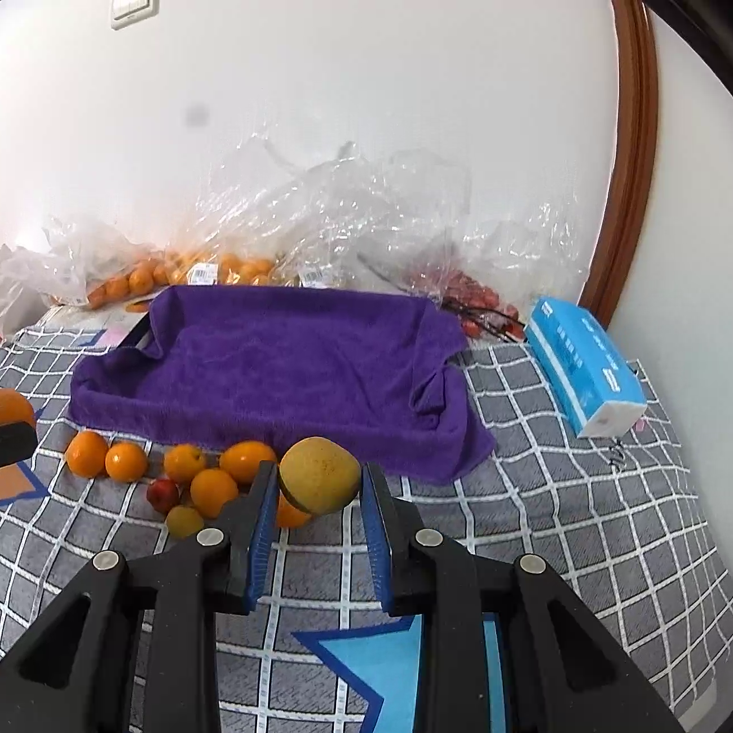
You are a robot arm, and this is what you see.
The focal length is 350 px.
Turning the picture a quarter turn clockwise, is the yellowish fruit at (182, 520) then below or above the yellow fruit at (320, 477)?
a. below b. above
b. above
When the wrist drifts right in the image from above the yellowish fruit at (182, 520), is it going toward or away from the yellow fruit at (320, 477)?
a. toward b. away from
a. toward
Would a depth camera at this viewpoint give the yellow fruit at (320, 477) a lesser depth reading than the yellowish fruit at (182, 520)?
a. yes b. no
a. yes
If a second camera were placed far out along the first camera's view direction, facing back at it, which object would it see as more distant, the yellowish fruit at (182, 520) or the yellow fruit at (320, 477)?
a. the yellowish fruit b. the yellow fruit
b. the yellow fruit
